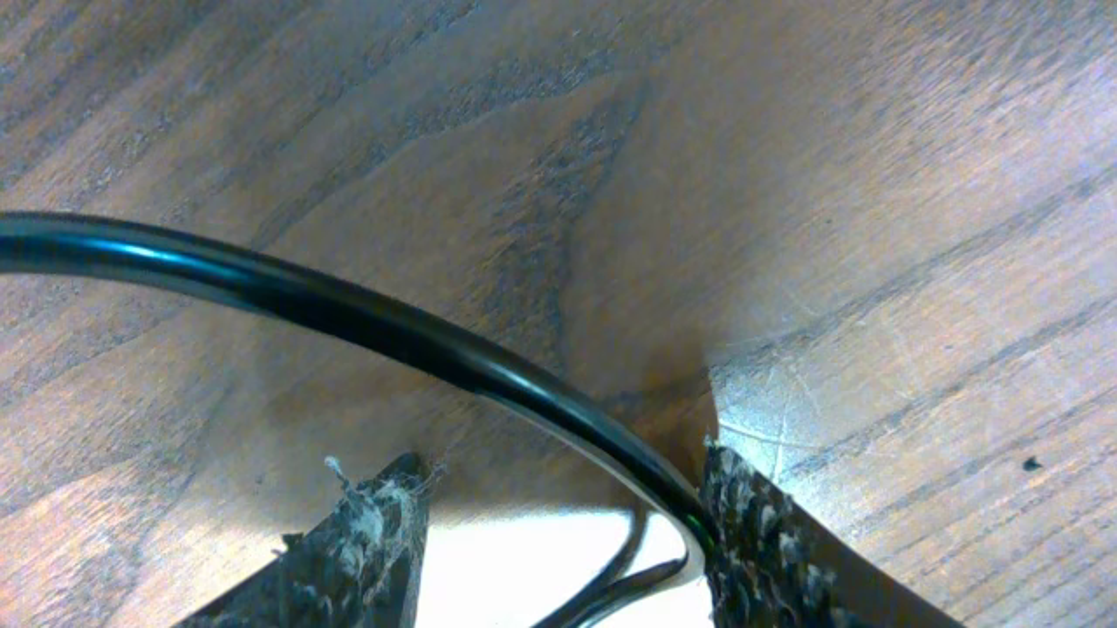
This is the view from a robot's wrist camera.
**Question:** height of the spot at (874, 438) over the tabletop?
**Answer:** 0 mm

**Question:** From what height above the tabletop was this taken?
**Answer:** 85 mm

